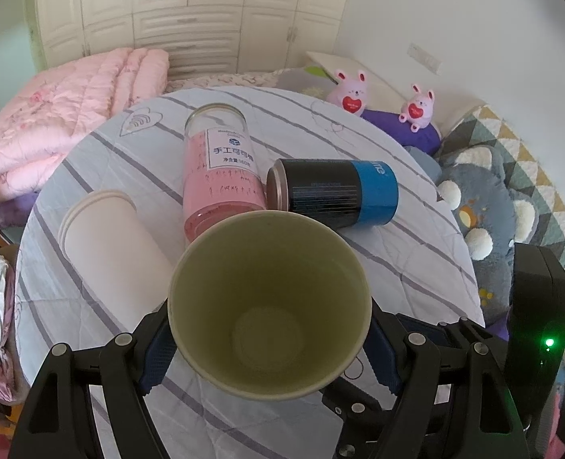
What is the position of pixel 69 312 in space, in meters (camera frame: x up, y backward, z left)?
(-0.069, -0.136, 0.172)

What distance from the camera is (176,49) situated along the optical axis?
1.297 metres

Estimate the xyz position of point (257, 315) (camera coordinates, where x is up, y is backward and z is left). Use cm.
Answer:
(-5.1, -13.9, 1.5)

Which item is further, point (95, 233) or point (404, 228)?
point (404, 228)

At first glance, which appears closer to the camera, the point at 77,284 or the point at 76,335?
the point at 76,335

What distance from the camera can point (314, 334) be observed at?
0.412 feet

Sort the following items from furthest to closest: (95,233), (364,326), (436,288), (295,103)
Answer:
(295,103)
(436,288)
(95,233)
(364,326)

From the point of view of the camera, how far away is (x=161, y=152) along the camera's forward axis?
0.249 m

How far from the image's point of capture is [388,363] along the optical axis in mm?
70

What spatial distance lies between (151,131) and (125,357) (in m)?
0.290

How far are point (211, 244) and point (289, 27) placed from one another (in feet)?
6.550

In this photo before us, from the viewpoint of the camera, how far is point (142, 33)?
3.579 ft

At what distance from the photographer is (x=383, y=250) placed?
0.233 m

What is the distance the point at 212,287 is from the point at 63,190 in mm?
242

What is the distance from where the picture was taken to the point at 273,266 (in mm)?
119

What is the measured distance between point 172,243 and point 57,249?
0.123 metres

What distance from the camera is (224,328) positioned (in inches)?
4.85
